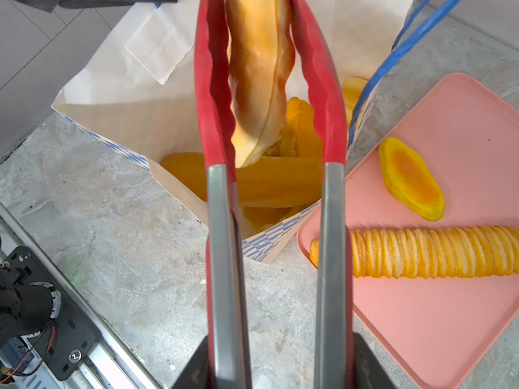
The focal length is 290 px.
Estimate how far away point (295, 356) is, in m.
0.395
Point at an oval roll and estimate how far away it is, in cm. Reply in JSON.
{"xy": [412, 179], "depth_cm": 40.3}
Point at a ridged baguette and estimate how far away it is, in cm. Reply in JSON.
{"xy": [443, 259], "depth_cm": 38.0}
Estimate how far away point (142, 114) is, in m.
0.268
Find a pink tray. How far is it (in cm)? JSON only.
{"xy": [489, 332], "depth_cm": 37.9}
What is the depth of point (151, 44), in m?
0.244
